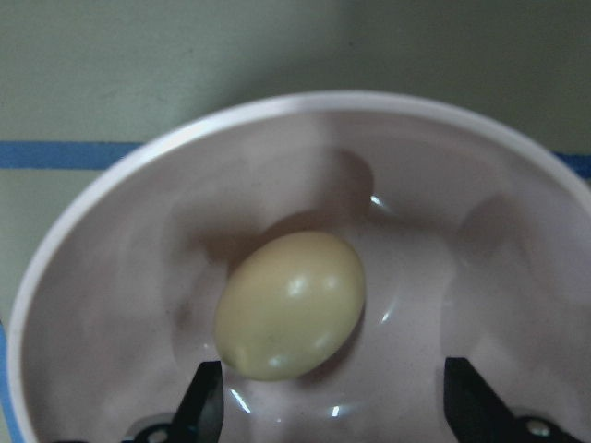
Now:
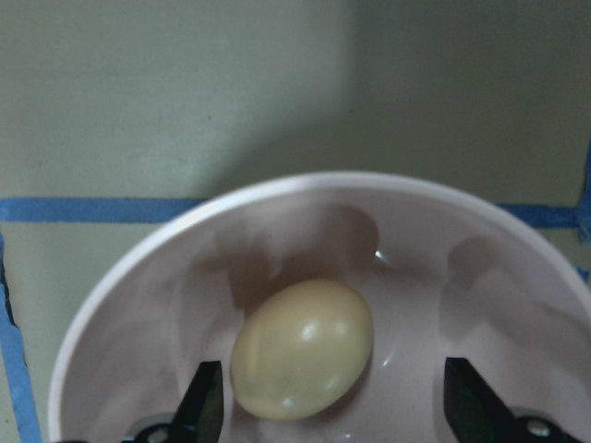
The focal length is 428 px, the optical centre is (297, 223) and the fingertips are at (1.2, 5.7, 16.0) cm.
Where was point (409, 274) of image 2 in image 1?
[412, 226]
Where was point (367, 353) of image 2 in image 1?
[359, 308]
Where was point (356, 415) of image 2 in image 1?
[349, 373]
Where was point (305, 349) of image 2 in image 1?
[291, 306]
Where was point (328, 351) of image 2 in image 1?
[317, 308]
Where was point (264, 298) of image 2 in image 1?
[251, 253]
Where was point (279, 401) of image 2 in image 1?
[265, 360]
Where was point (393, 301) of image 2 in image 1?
[393, 255]
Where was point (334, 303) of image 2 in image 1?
[324, 256]
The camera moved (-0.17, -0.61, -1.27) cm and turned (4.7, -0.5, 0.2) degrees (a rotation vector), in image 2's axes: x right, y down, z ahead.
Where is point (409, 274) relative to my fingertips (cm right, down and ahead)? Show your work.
Same point in image 1: (412, 226)
Lens distortion: small
Without the rotation = (412, 226) rotated by (-4.7, 0.5, -0.2) degrees = (417, 261)
Shift in y = 261 − 274 = -13 px
Pixels from centre = 261 − 223 = 38 px
Depth = (focal length × move down − pixels from centre × move ahead) / shift = (428 × (-0.61) − 38 × (-1.27)) / (-13) = (-261.08 − (-48.26)) / (-13) = -212.82 / (-13) = 16.4 cm
Right of the camera = (x − centre x) × depth / focal length = (409 − 297) × 16.4 / 428 = 4.3 cm
Down from the camera = (y − centre y) × depth / focal length = (274 − 223) × 16.4 / 428 = 2.0 cm
From the fingertips = (right, down, depth) − fingertips = (4.3, 2.0, 16.4) − (1.2, 5.7, 16.0) = (3.1, -3.7, 0.4) cm
Between the fingers? no
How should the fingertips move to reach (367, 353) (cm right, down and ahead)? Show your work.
Same point in image 1: (359, 308)
Lens distortion: small
Without the rotation = (359, 308) rotated by (-4.7, 0.5, -0.2) degrees = (364, 345)
Shift in y = 345 − 353 = -8 px, too small to triangulate
Estimated depth ≈ 15.1 cm
Right of the camera = (x − centre x) × depth / focal length = (367 − 297) × 15.1 / 428 = 2.5 cm
Down from the camera = (y − centre y) × depth / focal length = (353 − 223) × 15.1 / 428 = 4.6 cm
From the fingertips = (right, down, depth) − fingertips = (2.5, 4.6, 15.1) − (1.2, 5.7, 16.0) = (1.3, -1.1, -0.9) cm
Between the fingers? maybe
